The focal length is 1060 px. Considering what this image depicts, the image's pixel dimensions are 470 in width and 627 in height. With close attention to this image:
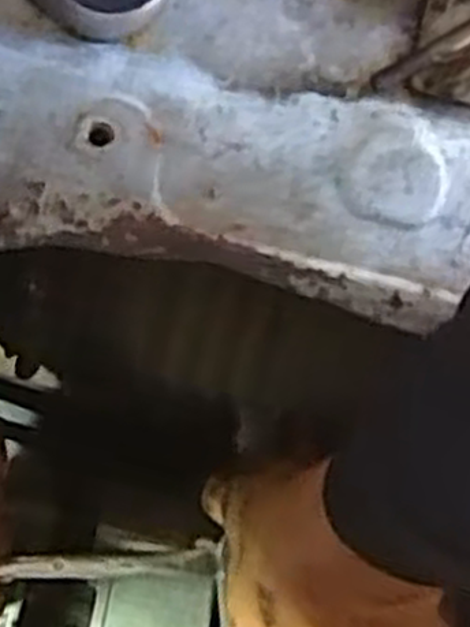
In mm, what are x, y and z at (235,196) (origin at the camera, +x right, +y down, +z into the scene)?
(0, -38, 343)

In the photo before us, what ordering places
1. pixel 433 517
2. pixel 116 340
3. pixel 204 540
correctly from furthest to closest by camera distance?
pixel 204 540 → pixel 116 340 → pixel 433 517

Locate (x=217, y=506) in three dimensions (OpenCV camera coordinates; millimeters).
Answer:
(-8, 84, 470)

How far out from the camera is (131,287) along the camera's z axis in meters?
0.46

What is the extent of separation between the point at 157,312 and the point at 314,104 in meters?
0.13

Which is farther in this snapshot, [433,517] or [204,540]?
[204,540]

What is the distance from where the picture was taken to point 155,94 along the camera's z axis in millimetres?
348

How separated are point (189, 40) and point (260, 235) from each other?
7.7cm

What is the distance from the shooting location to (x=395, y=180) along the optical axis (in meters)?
0.35

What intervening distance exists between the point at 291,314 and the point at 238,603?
12.0 centimetres

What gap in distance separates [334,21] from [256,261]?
9.8 cm

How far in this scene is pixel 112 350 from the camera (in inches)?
18.14

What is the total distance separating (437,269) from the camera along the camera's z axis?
1.153 feet

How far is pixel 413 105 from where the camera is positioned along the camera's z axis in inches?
14.69

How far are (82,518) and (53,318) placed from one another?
11.3cm

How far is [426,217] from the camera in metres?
0.35

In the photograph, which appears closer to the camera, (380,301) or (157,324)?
(380,301)

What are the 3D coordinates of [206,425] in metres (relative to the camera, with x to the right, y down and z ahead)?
(-0.017, 0.065, 0.629)

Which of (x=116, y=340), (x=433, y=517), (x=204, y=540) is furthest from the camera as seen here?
(x=204, y=540)

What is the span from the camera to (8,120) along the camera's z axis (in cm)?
33.4

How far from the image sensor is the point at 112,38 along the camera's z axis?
0.36 meters

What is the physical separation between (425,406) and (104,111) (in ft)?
0.45
